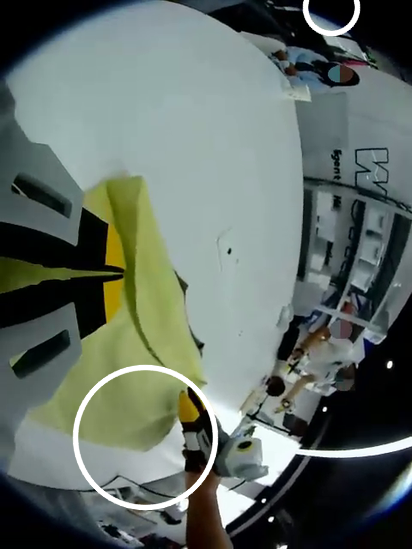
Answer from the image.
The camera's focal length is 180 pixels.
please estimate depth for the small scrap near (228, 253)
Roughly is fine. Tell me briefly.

Roughly 269 mm.

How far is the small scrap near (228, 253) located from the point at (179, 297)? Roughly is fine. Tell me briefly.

That's roughly 117 mm.

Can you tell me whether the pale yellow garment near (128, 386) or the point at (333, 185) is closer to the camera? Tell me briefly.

That's the pale yellow garment near (128, 386).

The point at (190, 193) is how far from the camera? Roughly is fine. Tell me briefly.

Close to 177 mm.

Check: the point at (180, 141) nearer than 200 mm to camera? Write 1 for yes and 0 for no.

1

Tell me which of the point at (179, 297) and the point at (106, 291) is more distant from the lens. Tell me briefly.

The point at (179, 297).

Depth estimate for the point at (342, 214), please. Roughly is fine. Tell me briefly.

Roughly 1716 mm from the viewpoint.

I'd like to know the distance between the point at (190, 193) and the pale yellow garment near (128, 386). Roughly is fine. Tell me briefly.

roughly 224 mm

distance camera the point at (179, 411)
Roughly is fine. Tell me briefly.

Its depth is about 209 mm.

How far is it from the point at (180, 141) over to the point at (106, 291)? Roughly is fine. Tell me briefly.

Close to 154 mm.

